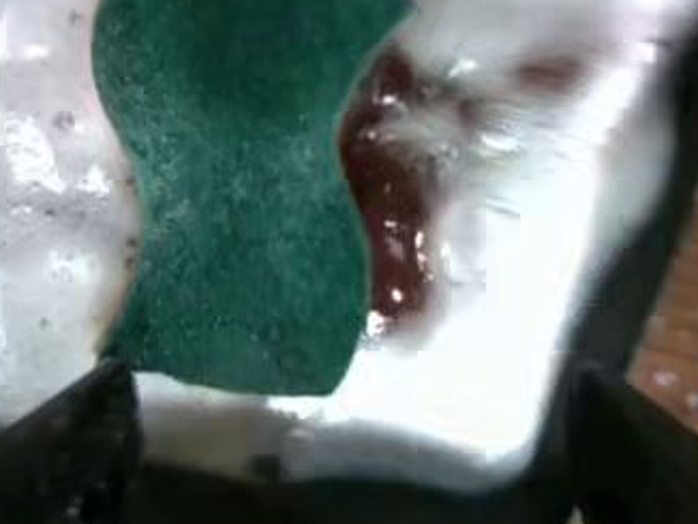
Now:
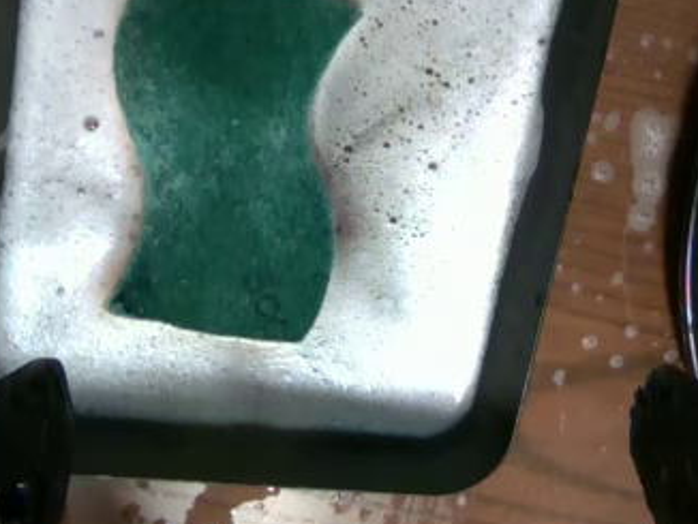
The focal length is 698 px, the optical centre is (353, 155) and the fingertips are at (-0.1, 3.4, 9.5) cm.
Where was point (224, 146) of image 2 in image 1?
[235, 174]
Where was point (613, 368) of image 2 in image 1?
[690, 408]
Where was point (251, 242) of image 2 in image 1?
[270, 290]
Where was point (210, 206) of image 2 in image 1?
[220, 244]
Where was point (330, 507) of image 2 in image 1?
out of view
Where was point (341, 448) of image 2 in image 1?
[376, 498]
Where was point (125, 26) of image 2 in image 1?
[103, 18]
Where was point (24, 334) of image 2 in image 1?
[5, 370]
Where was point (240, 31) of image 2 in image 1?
[254, 26]
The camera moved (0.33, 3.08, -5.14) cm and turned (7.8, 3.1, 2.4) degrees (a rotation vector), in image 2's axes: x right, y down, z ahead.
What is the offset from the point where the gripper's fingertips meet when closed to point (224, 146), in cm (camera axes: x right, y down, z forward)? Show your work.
Same point in image 1: (235, 174)
Lens distortion: small
Without the rotation = (235, 174) rotated by (-7.8, -3.1, -2.4) degrees = (197, 277)
Parallax in y = 277 − 146 = 131 px
Pixels from centre = 277 − 155 = 122 px
Depth = (focal length × move down − pixels from centre × move ahead) ÷ parallax = (698 × 3.08 − 122 × (-5.14)) ÷ 131 = (2149.84 − (-627.08)) ÷ 131 = 2776.92 ÷ 131 = 21.2 cm
Right of the camera = (x − centre x) × depth ÷ focal length = (224 − 353) × 21.2 ÷ 698 = -3.9 cm
Down from the camera = (y − centre y) × depth ÷ focal length = (146 − 155) × 21.2 ÷ 698 = -0.3 cm
Offset = (right, down, depth) − fingertips = (-3.9, -0.3, 21.2) − (-0.1, 3.4, 9.5) = (-3.8, -3.7, 11.7) cm
Between the fingers? no
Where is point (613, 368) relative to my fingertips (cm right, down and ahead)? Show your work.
Same point in image 1: (690, 408)
Lens distortion: small
Without the rotation = (690, 408) rotated by (-7.8, -3.1, -2.4) degrees = (675, 499)
Parallax in y = 499 − 368 = 131 px
Pixels from centre = 499 − 155 = 344 px
Depth = (focal length × move down − pixels from centre × move ahead) ÷ parallax = (698 × 3.08 − 344 × (-5.14)) ÷ 131 = (2149.84 − (-1768.16)) ÷ 131 = 3918 ÷ 131 = 29.9 cm
Right of the camera = (x − centre x) × depth ÷ focal length = (613 − 353) × 29.9 ÷ 698 = 11.1 cm
Down from the camera = (y − centre y) × depth ÷ focal length = (368 − 155) × 29.9 ÷ 698 = 9.1 cm
Offset = (right, down, depth) − fingertips = (11.1, 9.1, 29.9) − (-0.1, 3.4, 9.5) = (11.2, 5.7, 20.4) cm
Between the fingers? no
